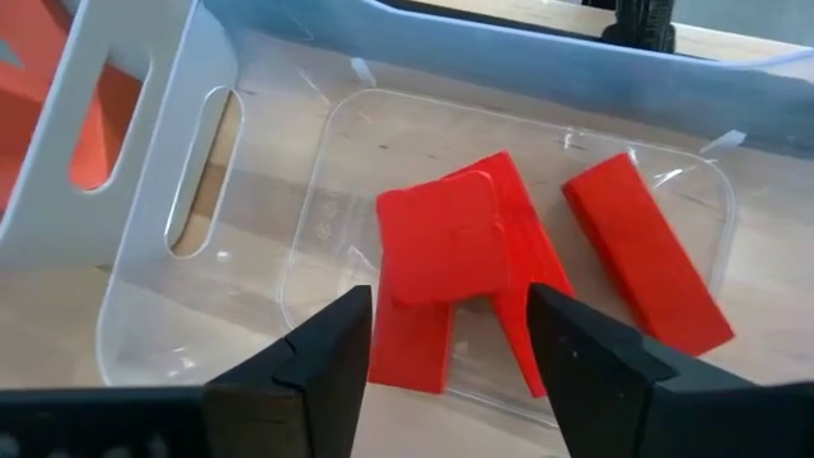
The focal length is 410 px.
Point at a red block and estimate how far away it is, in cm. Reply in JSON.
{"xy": [645, 260], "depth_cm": 15.0}
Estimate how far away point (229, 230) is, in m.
0.206
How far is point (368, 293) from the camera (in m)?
0.101
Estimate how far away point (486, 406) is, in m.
0.176
